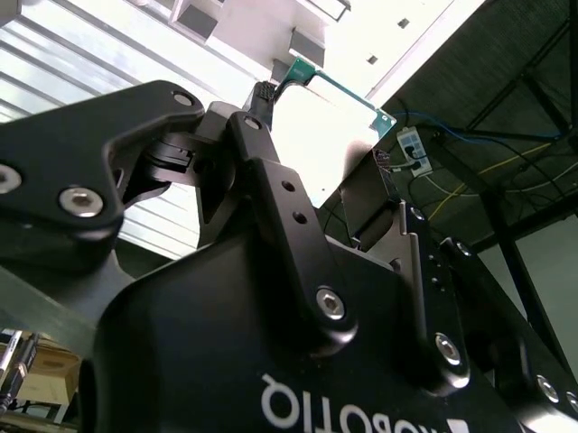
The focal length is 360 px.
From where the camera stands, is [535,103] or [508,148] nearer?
[535,103]

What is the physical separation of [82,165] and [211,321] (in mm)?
39

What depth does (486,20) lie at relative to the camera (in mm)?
1012

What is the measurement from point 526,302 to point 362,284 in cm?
125.4

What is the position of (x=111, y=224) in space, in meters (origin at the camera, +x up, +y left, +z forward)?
(-0.002, 0.031, 0.062)

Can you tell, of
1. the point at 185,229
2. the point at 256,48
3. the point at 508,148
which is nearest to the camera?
the point at 256,48

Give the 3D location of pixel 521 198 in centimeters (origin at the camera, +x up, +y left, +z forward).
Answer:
(7.3, -98.1, 148.4)

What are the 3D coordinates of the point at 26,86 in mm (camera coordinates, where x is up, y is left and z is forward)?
(144, 289, 392)

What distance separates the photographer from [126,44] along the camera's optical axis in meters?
0.348

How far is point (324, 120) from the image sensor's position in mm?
143

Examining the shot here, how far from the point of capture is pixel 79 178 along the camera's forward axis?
0.215 feet

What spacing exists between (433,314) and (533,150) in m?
1.533

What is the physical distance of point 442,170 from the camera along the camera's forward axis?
4.702 feet

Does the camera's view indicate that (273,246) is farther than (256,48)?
No

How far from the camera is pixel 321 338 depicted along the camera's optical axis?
0.065m

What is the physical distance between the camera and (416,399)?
2.86 inches

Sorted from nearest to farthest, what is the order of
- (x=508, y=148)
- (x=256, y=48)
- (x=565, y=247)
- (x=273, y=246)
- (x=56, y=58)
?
(x=273, y=246), (x=256, y=48), (x=56, y=58), (x=565, y=247), (x=508, y=148)

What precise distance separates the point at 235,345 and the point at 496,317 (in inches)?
3.44

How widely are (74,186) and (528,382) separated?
0.115 meters

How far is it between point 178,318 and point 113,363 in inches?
0.46

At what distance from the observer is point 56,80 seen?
38.4 centimetres

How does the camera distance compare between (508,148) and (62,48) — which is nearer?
(62,48)

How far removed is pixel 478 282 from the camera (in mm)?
117
